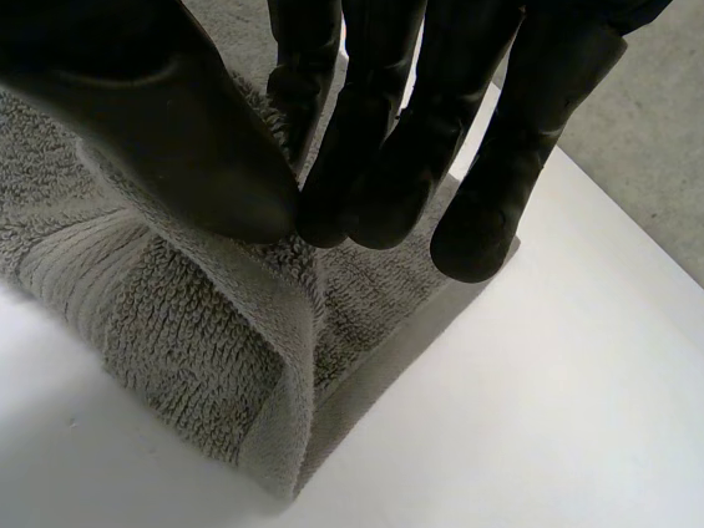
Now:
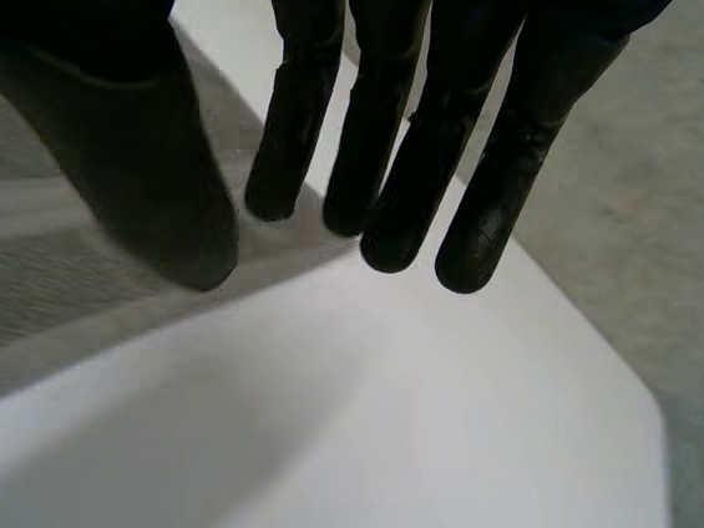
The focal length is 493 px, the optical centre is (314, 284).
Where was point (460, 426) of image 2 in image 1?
[594, 438]
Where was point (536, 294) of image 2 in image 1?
[653, 269]
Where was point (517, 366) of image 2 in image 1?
[648, 358]
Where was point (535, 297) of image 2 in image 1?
[653, 272]
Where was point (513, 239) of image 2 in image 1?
[618, 206]
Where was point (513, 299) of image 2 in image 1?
[631, 275]
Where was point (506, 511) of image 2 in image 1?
out of view
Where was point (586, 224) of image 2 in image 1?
out of view
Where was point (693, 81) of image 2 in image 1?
out of view
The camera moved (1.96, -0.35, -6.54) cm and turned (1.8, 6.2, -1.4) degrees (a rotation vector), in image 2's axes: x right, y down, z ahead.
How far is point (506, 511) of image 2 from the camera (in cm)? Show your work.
Same point in image 1: out of view, so can't triangulate
Estimated depth ≈ 32.5 cm
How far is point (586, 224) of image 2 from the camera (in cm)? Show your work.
Same point in image 1: out of view, so can't triangulate
Estimated depth ≈ 62.5 cm
